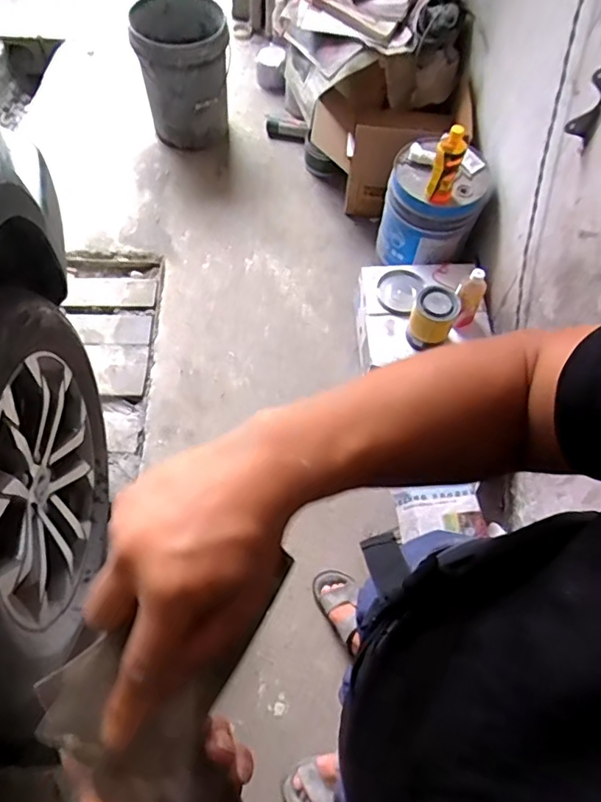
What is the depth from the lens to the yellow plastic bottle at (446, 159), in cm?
132.0
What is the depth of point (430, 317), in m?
1.293
